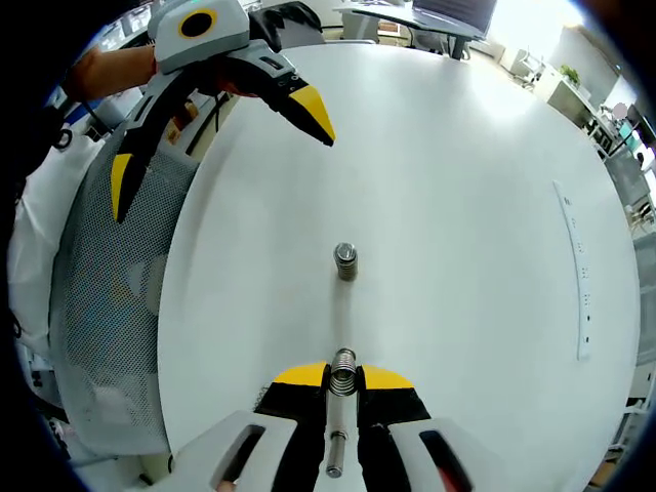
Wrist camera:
Q1. Of the metal pin at x=333, y=440 and the spring at x=345, y=371, is the latter farther from the camera? Yes or no?
A1. no

Q2. Of the point at x=207, y=286 and the point at x=455, y=116, is the latter farther from the camera? Yes or no?
A2. yes

Q3. Of the point at x=170, y=137 and the point at x=473, y=233, is the latter farther from the camera? Yes or no?
A3. no

Q4. Any idea how far the spring at x=345, y=371 is from the metal pin at x=333, y=440? No need to be exact.
A4. 0.11 m

